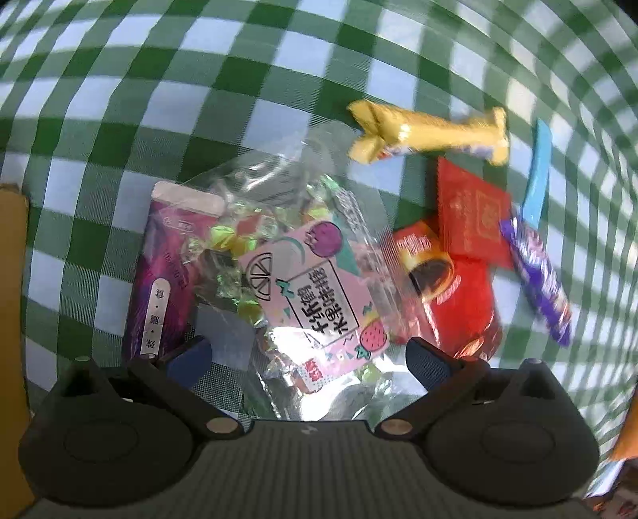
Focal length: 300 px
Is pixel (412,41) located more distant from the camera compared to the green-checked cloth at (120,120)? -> Yes.
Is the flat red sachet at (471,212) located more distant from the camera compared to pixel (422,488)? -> Yes.
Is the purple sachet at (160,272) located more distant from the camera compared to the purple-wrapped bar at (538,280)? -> No.
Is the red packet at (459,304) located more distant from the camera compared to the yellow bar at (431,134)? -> Yes.
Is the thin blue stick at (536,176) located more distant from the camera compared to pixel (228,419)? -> Yes.
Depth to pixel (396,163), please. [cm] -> Approximately 15.8 centimetres.
